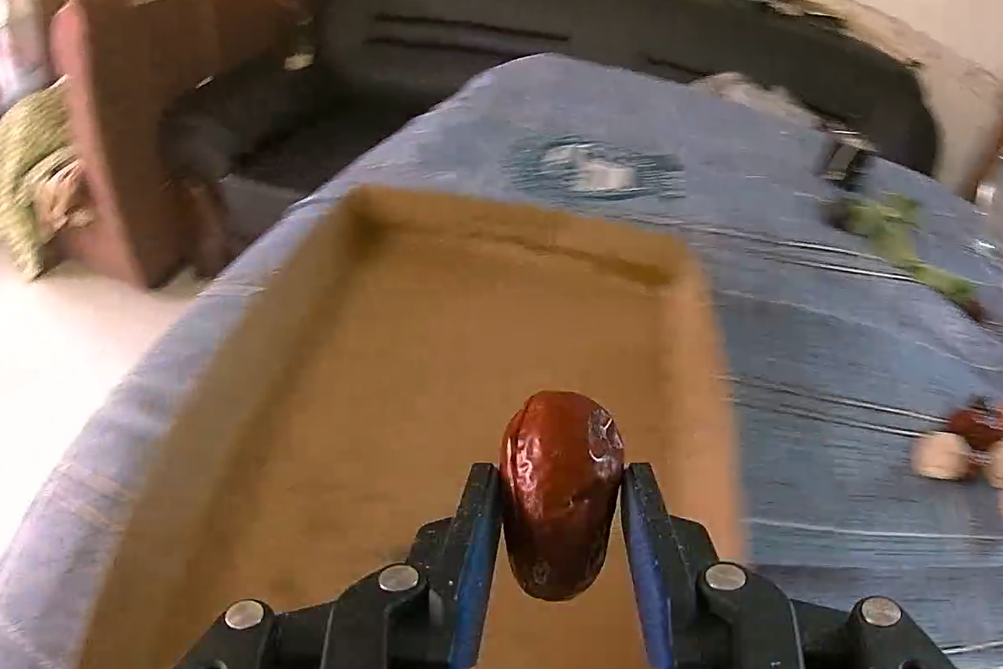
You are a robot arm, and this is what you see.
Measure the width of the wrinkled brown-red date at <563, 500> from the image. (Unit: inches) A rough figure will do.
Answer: I'd say 1 inch.
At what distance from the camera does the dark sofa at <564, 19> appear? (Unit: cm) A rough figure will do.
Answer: Maybe 115 centimetres.
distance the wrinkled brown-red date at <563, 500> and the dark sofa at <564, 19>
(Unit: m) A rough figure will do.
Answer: ~1.36 metres
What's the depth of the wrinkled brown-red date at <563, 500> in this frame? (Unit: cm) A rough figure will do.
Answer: Approximately 10 centimetres.
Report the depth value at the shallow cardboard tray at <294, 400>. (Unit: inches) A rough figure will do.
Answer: Around 8 inches.
